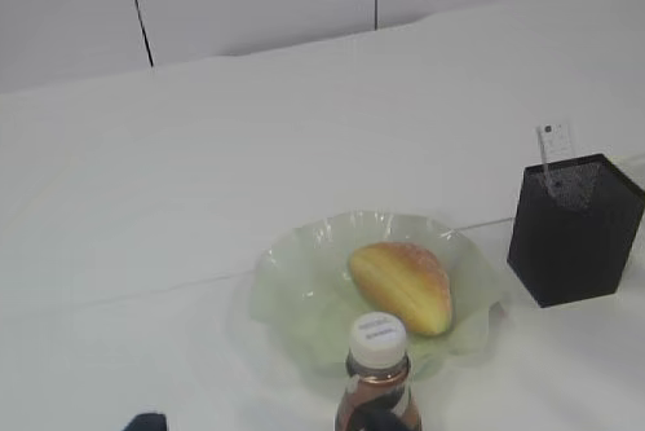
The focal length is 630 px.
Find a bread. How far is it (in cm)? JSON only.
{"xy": [398, 275], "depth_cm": 54.9}
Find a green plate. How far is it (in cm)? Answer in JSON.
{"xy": [306, 297], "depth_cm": 60.9}
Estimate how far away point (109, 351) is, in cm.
60.6
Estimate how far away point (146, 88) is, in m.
1.042
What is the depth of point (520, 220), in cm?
57.8
